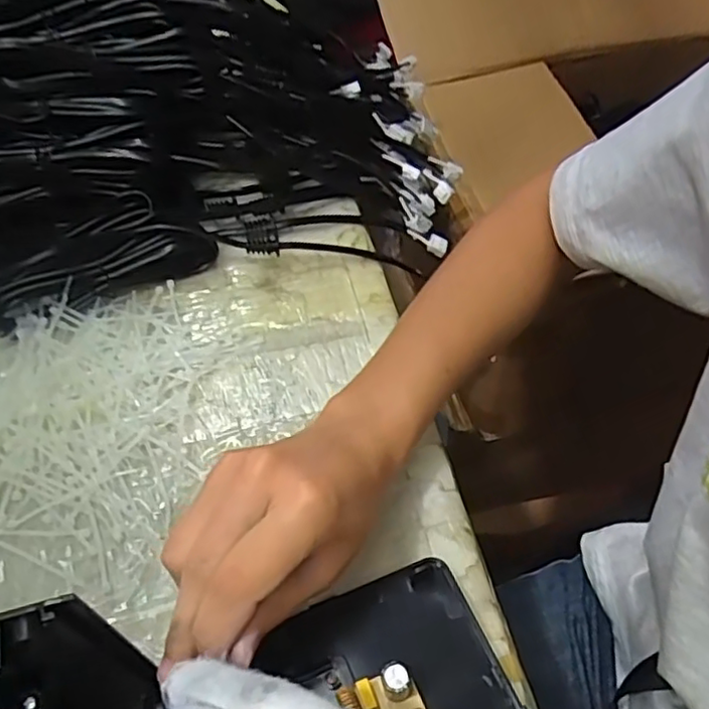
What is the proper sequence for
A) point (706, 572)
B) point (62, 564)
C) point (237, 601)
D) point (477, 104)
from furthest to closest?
1. point (477, 104)
2. point (62, 564)
3. point (706, 572)
4. point (237, 601)

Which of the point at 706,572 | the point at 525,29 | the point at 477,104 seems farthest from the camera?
the point at 525,29

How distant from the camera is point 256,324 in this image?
17.34 inches

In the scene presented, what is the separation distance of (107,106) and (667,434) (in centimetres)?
71.7

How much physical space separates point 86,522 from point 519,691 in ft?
0.798

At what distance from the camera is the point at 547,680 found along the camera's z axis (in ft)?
1.469

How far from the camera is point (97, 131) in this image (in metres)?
0.466

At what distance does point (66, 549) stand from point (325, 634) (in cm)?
14.8

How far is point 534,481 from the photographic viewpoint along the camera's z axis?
33.07 inches

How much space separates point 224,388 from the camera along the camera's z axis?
0.409 metres

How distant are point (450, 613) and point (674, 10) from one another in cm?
98.6

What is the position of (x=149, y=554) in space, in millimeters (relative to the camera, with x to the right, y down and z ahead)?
(-108, 108, 341)

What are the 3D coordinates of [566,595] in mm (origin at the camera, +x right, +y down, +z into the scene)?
(168, 192, 480)

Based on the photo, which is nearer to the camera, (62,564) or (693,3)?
(62,564)

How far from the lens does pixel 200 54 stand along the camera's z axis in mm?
483

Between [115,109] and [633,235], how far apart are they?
34.4cm

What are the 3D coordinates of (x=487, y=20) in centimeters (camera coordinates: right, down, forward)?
(17.2, -41.1, 87.1)

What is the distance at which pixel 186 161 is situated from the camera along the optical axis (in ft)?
1.565

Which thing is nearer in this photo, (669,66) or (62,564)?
(62,564)

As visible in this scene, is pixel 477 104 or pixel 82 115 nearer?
pixel 82 115

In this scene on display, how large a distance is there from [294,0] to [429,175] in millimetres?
769

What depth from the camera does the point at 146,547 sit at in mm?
344

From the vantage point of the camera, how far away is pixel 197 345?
16.68 inches
